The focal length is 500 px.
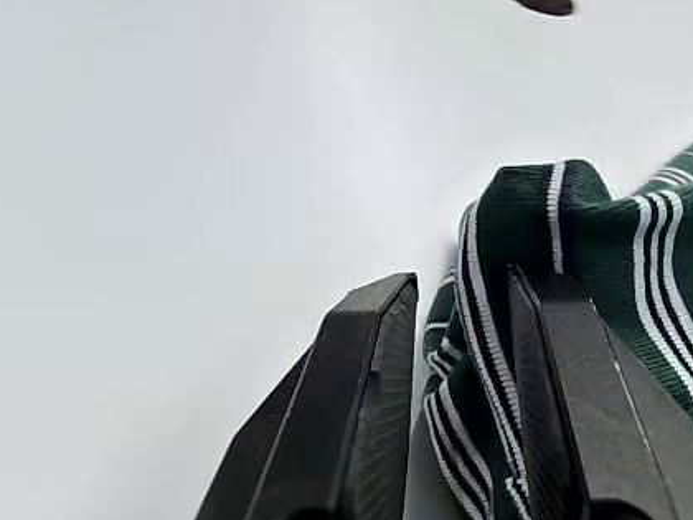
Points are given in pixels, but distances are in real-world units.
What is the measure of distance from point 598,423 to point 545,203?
5.0 centimetres

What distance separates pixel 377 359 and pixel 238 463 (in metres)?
0.022

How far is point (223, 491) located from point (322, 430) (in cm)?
1.3

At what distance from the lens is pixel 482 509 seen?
0.103 m

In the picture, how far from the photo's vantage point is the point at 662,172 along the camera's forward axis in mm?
210

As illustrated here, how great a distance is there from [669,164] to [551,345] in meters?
0.202

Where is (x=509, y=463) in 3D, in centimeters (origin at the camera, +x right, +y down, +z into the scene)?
(3.4, 4.2, 10.0)

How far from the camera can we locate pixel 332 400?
0.064 metres

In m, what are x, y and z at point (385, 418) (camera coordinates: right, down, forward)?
(0.005, 0.022, 0.069)

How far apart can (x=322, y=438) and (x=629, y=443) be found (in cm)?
3.6

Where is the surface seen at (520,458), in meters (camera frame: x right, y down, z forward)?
(0.036, 0.041, 0.099)

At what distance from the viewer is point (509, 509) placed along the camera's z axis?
0.098 m

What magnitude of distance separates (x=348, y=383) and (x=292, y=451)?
0.011m

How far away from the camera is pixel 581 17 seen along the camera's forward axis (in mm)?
303

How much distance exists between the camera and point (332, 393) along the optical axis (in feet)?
0.215

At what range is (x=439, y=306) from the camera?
0.138 metres

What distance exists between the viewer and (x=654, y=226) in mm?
103

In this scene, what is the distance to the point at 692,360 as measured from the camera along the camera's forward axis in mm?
107
